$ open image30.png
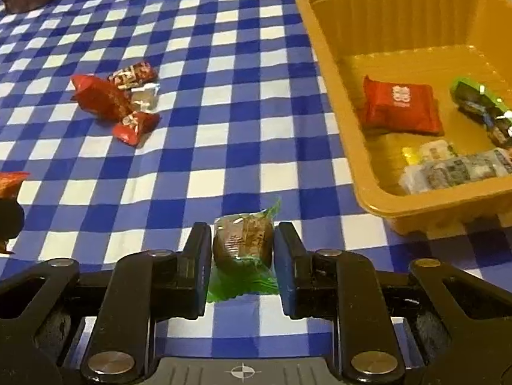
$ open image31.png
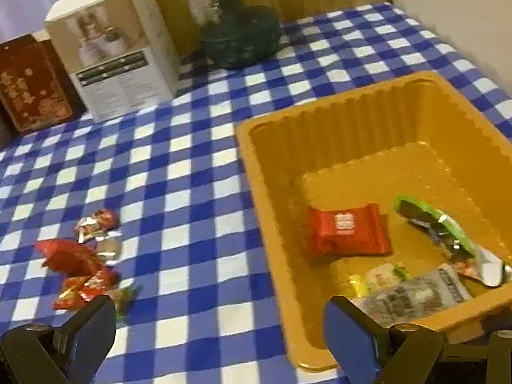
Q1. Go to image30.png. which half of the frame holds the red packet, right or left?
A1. right

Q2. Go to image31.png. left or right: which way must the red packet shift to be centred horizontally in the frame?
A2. left

